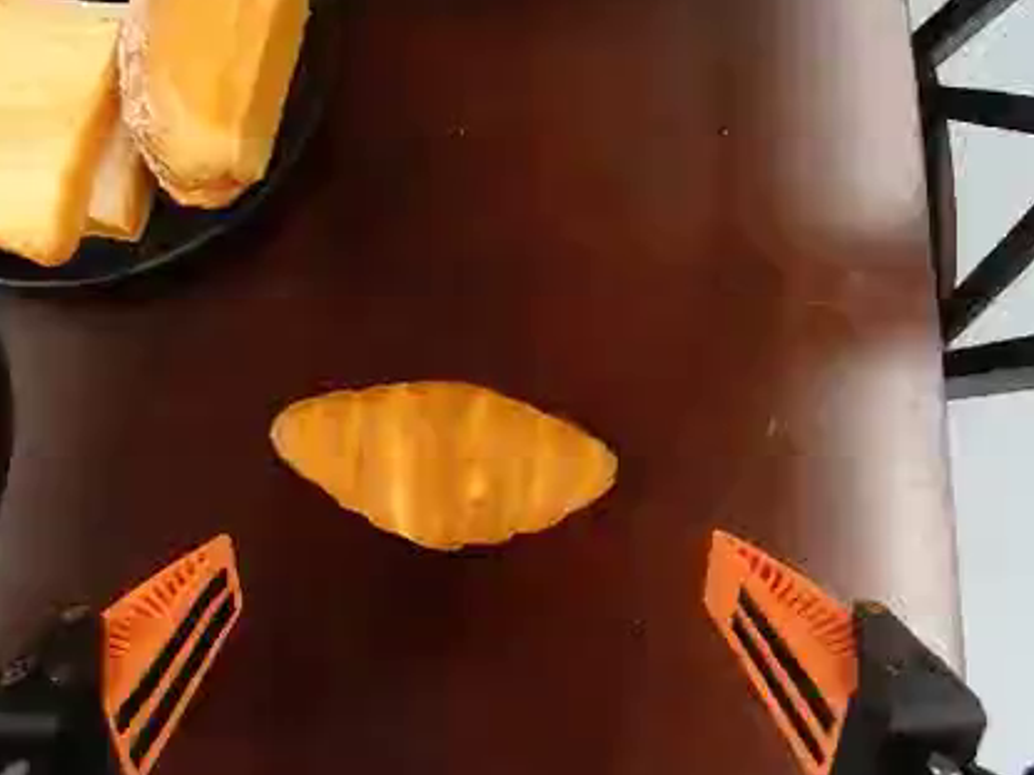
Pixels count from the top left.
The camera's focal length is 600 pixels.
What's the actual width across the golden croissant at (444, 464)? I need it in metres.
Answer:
0.066
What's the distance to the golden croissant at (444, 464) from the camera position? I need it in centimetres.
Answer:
22.7
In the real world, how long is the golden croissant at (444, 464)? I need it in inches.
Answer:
4.7
